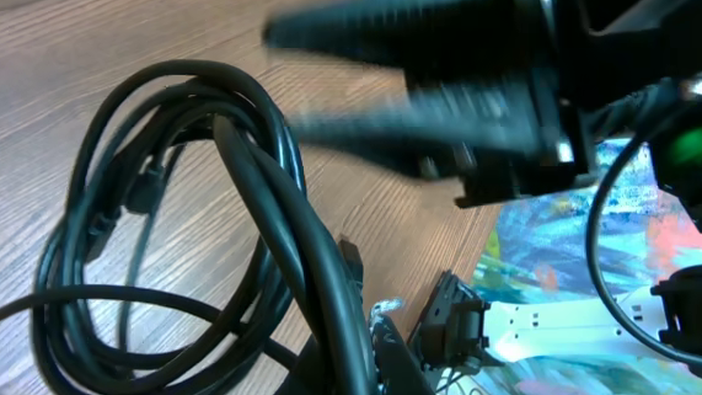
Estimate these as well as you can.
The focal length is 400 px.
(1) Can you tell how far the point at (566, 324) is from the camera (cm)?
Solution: Approx. 44.5 centimeters
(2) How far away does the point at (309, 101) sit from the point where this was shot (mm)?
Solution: Approx. 752 millimeters
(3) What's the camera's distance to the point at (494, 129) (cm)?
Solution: Approx. 13.1 centimeters
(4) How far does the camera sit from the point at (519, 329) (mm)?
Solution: Approx. 476 millimeters
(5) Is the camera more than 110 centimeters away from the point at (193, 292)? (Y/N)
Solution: N
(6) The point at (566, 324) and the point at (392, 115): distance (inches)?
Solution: Approx. 16.6 inches
